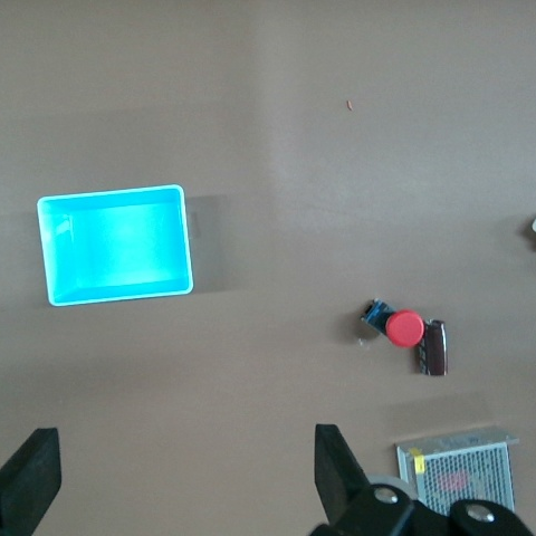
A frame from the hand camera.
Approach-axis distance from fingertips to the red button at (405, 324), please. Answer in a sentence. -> The forward offset of the red button at (405, 324) from the gripper's fingertips along the tool axis is 0.272 metres.
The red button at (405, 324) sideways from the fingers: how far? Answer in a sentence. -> The TCP must translate sideways to align with the red button at (405, 324), by 0.201 metres right.
